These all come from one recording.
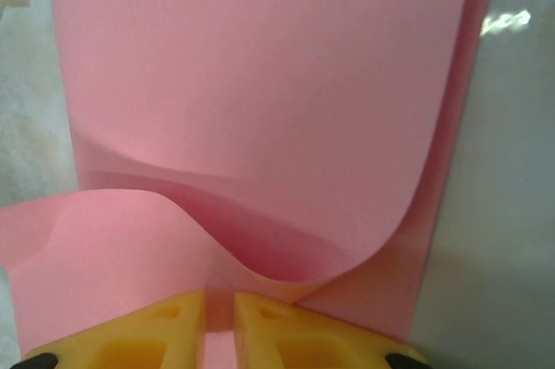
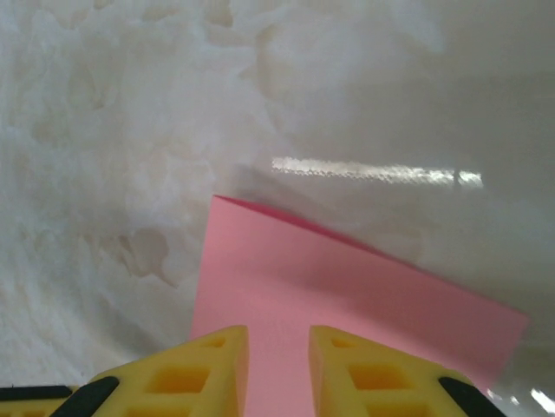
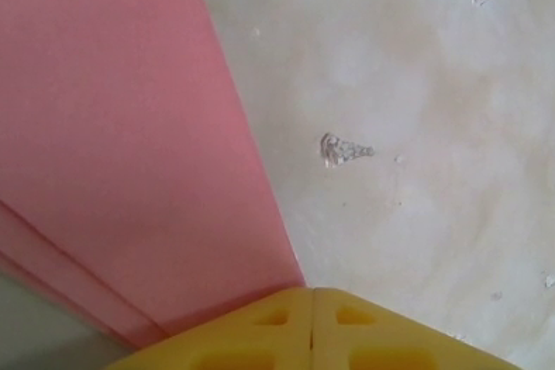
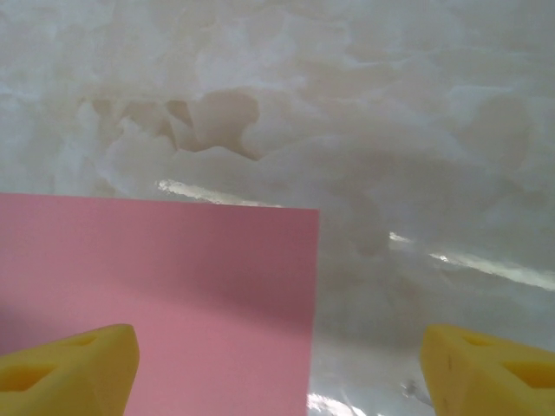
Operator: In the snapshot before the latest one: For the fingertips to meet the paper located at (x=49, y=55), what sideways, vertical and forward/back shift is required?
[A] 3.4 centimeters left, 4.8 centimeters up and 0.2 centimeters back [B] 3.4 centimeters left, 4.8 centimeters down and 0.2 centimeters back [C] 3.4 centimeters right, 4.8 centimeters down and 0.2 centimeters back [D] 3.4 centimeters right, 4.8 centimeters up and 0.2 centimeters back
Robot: [A] 3.4 centimeters left, 4.8 centimeters up and 0.2 centimeters back
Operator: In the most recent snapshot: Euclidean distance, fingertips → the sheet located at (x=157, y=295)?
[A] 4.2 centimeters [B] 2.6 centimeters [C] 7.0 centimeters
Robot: [C] 7.0 centimeters
